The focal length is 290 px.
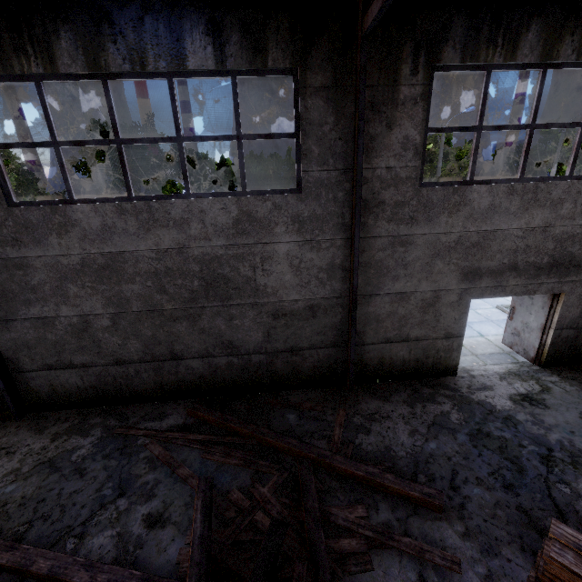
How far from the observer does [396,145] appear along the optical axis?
566cm

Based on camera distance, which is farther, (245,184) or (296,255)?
(296,255)

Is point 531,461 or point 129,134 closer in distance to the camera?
point 531,461

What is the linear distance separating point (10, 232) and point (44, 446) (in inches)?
176

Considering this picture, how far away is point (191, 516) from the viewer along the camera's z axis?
15.6 feet

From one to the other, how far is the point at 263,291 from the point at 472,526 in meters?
5.34

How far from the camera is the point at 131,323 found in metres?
6.52

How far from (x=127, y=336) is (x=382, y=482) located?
5.95 metres

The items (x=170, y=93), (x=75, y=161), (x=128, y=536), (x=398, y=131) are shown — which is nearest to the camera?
(x=128, y=536)

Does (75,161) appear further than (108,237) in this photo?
Yes

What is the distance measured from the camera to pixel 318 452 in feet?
18.1

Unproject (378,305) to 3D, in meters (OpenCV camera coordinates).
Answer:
(2.06, 0.33, 6.84)

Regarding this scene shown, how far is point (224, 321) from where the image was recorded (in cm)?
668

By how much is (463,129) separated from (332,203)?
2.90 metres

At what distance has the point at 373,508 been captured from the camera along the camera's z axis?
4742mm

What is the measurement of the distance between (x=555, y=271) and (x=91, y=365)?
1115 cm

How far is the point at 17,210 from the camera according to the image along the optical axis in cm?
554

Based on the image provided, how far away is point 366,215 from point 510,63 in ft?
12.0

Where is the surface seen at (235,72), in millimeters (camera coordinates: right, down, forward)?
(-980, -3834, 5102)

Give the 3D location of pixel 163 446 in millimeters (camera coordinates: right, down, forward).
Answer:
(-2653, 3239, 6043)

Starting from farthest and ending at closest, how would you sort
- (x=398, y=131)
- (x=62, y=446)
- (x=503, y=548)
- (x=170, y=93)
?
1. (x=62, y=446)
2. (x=398, y=131)
3. (x=170, y=93)
4. (x=503, y=548)

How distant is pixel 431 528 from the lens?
444cm

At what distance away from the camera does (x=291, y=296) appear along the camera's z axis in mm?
6590
